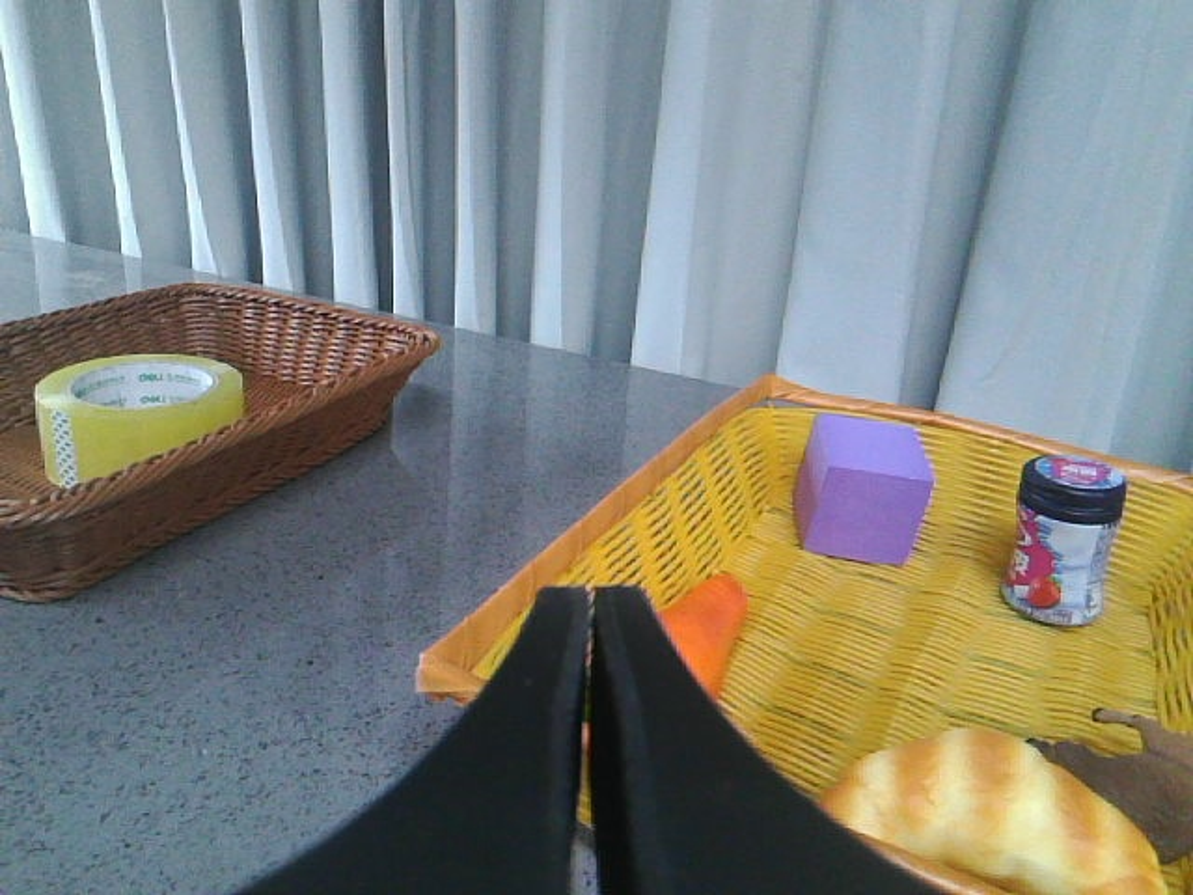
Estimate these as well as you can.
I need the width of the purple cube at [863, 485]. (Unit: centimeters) The real-world width of the purple cube at [863, 485] is close to 7.3 cm.
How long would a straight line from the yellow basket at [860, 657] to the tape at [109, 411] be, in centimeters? The segment joining the yellow basket at [860, 657] and the tape at [109, 411] has a length of 42.6 cm.
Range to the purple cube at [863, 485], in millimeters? The range from the camera to the purple cube at [863, 485] is 495 mm.
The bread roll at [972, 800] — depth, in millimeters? The distance between the lens and the bread roll at [972, 800] is 297 mm.
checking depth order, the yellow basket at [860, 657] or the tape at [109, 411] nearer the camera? Depth-wise, of the yellow basket at [860, 657] and the tape at [109, 411], the nearer is the yellow basket.
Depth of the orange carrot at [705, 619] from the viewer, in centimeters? In camera coordinates, the orange carrot at [705, 619] has a depth of 39.9 cm.
